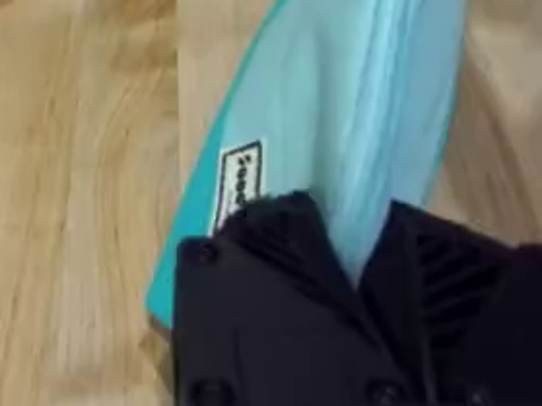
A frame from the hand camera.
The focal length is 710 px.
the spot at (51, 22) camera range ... 13.0 in
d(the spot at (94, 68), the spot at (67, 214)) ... 3.1 in
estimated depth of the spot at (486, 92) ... 12.7 in
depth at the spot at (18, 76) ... 12.2 in
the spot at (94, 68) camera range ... 12.4 in
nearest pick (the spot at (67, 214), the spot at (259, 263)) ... the spot at (259, 263)
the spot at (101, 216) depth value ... 10.9 in
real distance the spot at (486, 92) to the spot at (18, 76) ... 8.2 in
